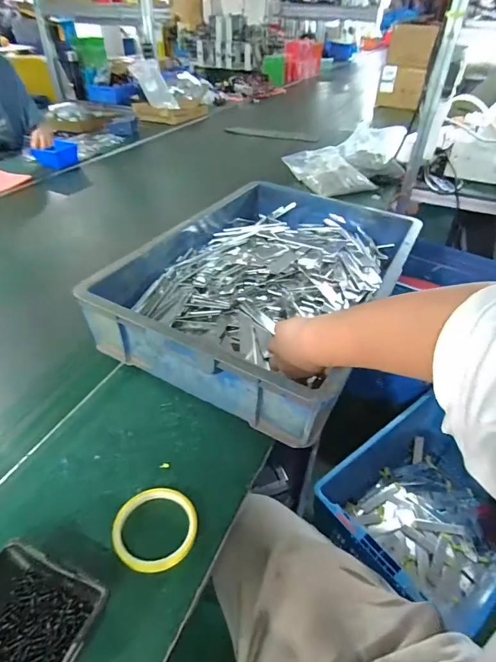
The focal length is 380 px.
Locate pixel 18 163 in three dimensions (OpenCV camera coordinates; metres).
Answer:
(-0.989, -0.721, 1.652)

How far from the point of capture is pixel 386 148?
1448 millimetres

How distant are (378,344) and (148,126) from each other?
1.90 m

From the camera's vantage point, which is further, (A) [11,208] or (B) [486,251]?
(B) [486,251]

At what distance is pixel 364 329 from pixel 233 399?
0.22m

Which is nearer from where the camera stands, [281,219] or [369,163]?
[281,219]

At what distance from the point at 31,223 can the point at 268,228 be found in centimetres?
86.1

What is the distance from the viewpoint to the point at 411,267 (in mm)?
1601

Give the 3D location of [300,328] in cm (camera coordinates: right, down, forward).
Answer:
(7.0, -0.3, 51.0)

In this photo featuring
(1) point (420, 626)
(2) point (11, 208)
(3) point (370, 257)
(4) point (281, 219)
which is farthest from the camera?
(2) point (11, 208)

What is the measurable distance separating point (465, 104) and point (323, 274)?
1118 mm

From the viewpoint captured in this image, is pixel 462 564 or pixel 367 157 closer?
pixel 462 564

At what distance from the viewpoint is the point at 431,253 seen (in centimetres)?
151.5

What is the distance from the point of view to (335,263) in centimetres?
80.3

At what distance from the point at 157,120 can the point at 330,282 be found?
1.61m

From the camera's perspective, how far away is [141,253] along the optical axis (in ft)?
2.32

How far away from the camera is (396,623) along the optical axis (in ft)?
1.49

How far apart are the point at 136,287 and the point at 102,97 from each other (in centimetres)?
233.6

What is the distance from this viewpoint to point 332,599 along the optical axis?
49.3 cm

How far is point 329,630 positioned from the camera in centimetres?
46.6

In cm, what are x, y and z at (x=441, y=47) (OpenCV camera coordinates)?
(59.1, -86.8, 117.5)

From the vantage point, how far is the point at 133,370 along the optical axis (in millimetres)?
637

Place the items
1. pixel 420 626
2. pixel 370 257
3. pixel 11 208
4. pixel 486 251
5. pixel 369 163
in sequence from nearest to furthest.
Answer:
pixel 420 626
pixel 370 257
pixel 11 208
pixel 369 163
pixel 486 251
